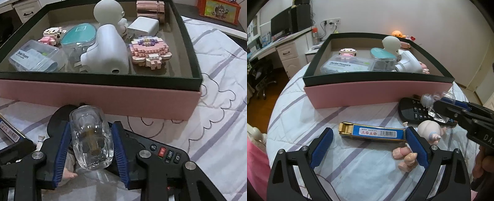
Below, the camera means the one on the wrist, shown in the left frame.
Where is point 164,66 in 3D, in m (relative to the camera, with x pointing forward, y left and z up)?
(0.200, -0.056, 0.044)

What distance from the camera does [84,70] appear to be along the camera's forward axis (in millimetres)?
199

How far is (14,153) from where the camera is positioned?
0.11 metres

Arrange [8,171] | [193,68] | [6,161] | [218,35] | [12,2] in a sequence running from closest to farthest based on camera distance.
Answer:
[8,171], [6,161], [193,68], [218,35], [12,2]

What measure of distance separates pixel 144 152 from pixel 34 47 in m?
0.22

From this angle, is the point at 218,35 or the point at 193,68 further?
the point at 218,35

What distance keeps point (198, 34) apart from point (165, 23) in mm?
67

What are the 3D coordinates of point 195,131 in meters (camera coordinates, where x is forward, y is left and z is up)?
(0.147, -0.075, -0.033)

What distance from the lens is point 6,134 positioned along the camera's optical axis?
13.9 cm

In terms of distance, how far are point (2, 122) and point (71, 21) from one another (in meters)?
0.27

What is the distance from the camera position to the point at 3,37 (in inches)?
50.46

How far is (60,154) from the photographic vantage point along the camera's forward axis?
79 millimetres

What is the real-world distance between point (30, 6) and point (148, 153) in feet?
4.04

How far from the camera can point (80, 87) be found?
13.8 cm

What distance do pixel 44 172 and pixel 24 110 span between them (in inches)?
5.87

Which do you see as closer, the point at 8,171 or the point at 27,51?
the point at 8,171

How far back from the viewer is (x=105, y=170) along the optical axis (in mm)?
133

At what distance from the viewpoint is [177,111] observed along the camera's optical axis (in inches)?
5.79

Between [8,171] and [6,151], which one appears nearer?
[8,171]

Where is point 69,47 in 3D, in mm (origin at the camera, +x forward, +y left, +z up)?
(189, 71, 70)

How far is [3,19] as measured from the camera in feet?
4.16

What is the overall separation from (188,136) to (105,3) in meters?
0.21

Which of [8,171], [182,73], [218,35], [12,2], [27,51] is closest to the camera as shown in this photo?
[8,171]
